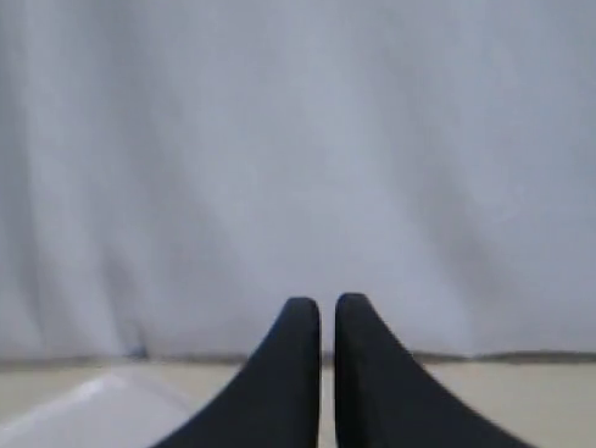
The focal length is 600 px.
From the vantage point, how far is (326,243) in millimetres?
702

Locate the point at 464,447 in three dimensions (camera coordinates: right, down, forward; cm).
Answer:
(1.8, 2.4, 6.5)

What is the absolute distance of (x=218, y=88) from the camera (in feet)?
2.231

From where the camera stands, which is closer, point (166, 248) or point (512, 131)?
point (512, 131)

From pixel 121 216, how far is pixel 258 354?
68.9 centimetres

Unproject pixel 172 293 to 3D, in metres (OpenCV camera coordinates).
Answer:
(-0.156, 0.086, 0.754)

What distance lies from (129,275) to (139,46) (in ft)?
0.921

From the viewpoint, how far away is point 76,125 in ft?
2.371

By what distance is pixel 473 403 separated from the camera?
2.031 ft

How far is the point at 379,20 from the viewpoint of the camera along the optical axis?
0.636 m

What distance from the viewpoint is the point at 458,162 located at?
0.664m

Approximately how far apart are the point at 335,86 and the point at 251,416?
0.616 meters

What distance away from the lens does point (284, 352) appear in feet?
0.304

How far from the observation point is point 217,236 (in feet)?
2.365

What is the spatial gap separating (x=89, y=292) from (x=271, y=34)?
39.8 centimetres

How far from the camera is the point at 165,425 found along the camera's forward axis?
0.630 m

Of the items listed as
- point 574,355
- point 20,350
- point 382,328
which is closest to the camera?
point 382,328

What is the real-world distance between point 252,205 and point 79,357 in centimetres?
31.6

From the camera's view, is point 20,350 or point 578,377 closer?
point 578,377

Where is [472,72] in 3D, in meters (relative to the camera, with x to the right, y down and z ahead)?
(0.186, -0.162, 0.637)

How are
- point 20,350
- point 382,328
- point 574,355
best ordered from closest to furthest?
point 382,328 < point 574,355 < point 20,350

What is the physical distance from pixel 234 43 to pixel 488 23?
27.3 cm

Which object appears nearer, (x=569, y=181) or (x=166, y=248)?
(x=569, y=181)
